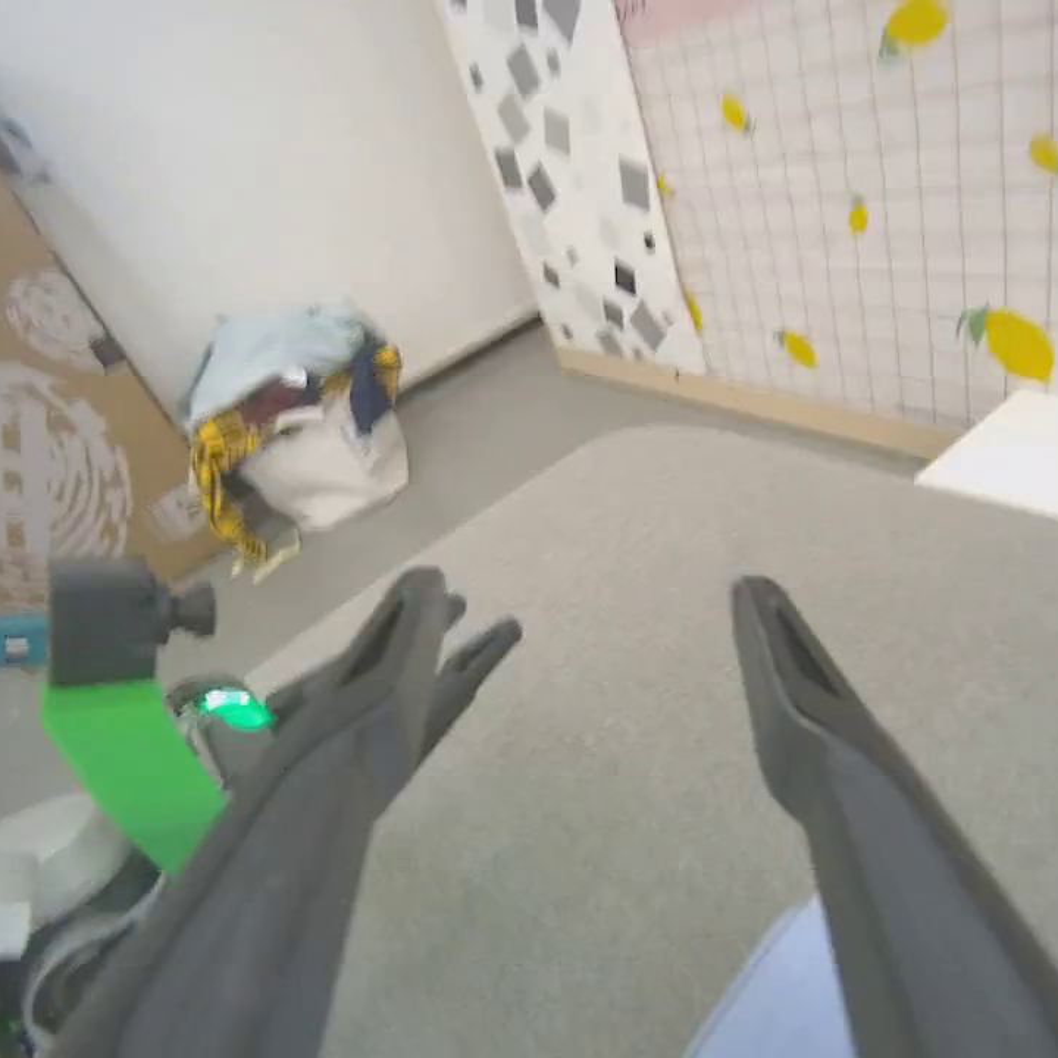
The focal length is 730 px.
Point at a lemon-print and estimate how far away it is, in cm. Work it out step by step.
Position in the image: (1014, 335)
Opposite edges: (974, 308), (1051, 374)
Apparent size = √((1051 − 974)² + (374 − 308)²) = 101 px
True size ≈ 11.9 cm
Depth = focal length × true size ÷ apparent size = 730 × 11.9 ÷ 101 = 86.0 cm
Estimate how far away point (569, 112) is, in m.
1.288
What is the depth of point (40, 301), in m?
1.451
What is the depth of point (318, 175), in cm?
178.1
